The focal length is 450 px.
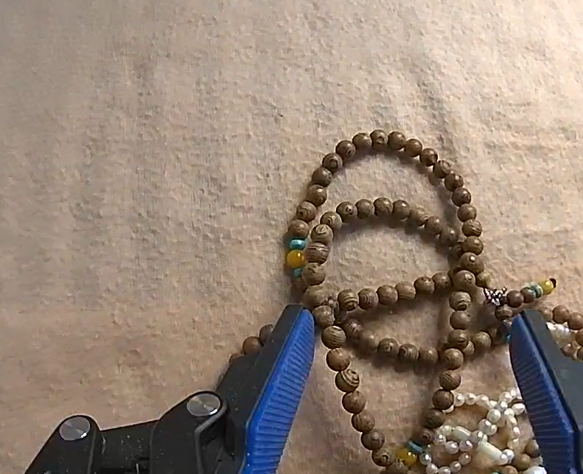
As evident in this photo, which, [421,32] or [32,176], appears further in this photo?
[421,32]

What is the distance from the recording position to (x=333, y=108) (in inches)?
6.27

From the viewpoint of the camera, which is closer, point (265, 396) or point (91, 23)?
point (265, 396)

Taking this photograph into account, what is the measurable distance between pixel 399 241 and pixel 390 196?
0.016 meters

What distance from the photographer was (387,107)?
0.161 meters

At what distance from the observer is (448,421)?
13.1cm

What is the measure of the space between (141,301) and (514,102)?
0.161 m

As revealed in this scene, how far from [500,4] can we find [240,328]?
0.188 meters

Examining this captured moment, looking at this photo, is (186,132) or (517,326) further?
(186,132)

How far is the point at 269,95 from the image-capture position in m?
0.159

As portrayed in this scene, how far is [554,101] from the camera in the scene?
0.169m

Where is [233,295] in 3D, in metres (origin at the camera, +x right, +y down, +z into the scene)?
(-0.018, 0.018, 0.139)

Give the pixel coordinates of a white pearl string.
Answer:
[485, 431]

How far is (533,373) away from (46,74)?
0.192m

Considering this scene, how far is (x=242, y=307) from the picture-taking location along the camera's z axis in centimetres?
13.9

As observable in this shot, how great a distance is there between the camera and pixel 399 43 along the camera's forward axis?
0.170 meters

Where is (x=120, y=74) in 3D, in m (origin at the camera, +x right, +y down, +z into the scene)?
(-0.068, -0.059, 0.157)

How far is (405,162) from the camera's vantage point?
155 mm
